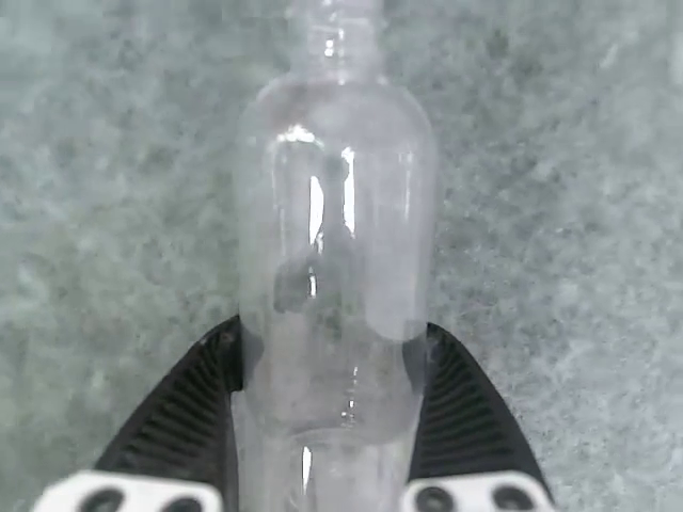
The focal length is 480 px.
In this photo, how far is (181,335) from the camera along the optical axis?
0.132 meters

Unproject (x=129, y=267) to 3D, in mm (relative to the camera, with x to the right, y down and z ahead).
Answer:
(-57, 3, 124)

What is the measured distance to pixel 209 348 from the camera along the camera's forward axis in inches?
4.45

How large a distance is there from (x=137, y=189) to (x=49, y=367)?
53mm

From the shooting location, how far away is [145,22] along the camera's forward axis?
4.39 inches

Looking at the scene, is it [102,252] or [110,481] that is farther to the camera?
[102,252]

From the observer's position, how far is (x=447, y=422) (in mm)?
96

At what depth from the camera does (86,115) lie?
11.4 centimetres

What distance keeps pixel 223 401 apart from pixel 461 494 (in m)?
0.050

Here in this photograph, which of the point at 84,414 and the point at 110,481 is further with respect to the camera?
the point at 84,414

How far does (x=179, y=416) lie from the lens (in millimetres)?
93

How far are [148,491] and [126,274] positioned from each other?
0.064 meters

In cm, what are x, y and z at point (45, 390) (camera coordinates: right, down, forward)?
(-8.1, 3.6, 12.8)

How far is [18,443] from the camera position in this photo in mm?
131

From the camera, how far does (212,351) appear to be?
11.3 cm

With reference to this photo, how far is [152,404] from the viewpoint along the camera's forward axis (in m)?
0.094

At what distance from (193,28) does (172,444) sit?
92 millimetres

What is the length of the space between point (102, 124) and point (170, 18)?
29 mm

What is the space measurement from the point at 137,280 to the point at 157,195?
2.3 cm

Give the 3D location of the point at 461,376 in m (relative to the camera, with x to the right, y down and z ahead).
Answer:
(0.025, 0.027, 0.109)
